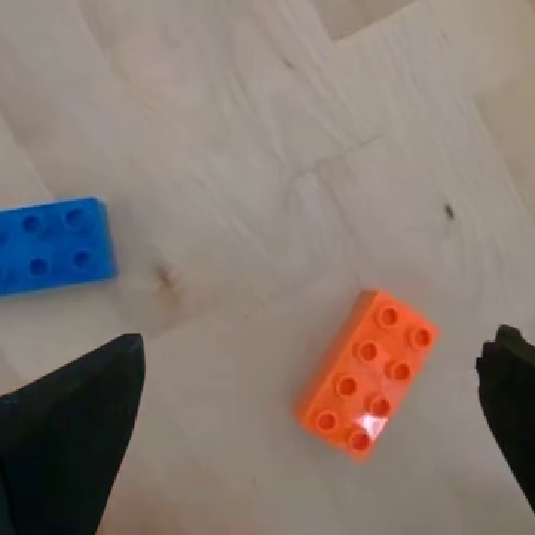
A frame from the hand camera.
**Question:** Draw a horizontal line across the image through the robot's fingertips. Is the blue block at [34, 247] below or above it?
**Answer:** above

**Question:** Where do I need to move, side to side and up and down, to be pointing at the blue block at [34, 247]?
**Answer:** left by 9 centimeters / up by 0 centimeters

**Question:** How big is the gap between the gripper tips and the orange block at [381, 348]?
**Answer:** 9 centimeters

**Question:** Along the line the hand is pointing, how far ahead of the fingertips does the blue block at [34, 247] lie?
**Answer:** 7 centimeters

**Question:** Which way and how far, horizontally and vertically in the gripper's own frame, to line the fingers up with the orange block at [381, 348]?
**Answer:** right by 4 centimeters / down by 4 centimeters

